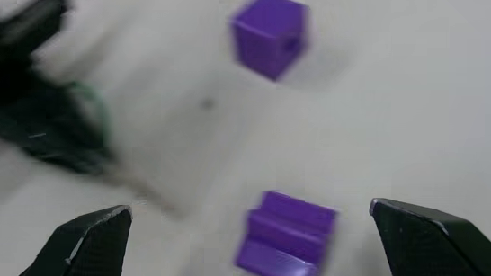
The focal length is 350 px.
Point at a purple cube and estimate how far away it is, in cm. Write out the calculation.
Pixel: (269, 28)
Edges: (241, 62), (297, 4)
Size in the image = √((297 - 241)² + (62 - 4)²) = 81 px
Physical size ≈ 3.8 cm
Distance from the camera = focal length × physical size / size in the image = 350 × 3.8 / 81 = 16.4 cm
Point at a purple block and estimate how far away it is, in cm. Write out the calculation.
Pixel: (289, 230)
Edges: (247, 230), (325, 254)
Size in the image = √((325 - 247)² + (254 - 230)²) = 82 px
Physical size ≈ 2.9 cm
Distance from the camera = focal length × physical size / size in the image = 350 × 2.9 / 82 = 12.4 cm
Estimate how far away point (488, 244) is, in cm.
6.8
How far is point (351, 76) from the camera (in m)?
0.175
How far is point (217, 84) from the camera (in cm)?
18.9
